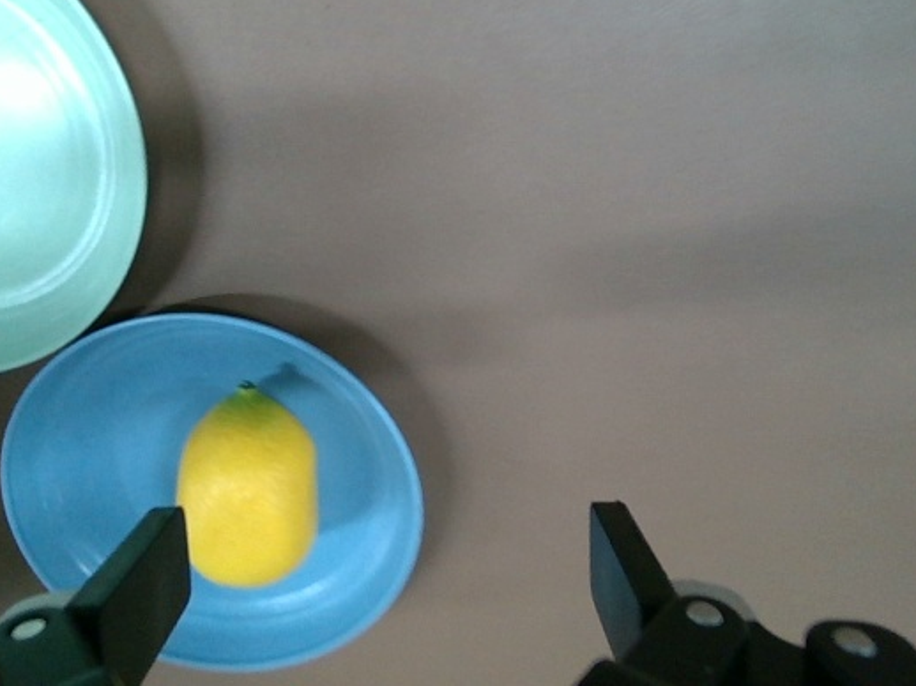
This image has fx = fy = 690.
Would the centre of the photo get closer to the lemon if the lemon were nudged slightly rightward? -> yes
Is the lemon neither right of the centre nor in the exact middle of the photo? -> yes
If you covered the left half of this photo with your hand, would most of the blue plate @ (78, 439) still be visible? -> no
